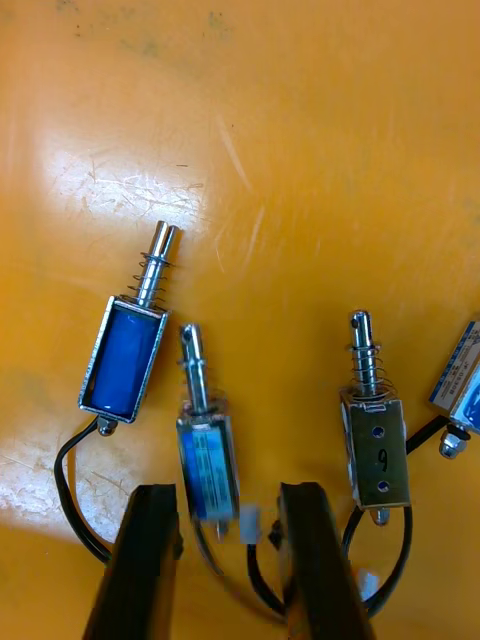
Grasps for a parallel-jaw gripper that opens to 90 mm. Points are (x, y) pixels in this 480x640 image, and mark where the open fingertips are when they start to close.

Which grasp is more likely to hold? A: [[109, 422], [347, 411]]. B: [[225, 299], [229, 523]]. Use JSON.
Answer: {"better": "B", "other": "blocked"}

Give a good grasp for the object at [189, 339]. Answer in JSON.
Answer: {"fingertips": [[152, 456], [270, 457]]}

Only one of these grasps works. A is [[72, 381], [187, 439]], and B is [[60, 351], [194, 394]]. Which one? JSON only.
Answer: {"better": "B", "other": "blocked"}

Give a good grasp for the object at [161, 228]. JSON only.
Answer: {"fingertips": [[74, 305], [207, 350]]}

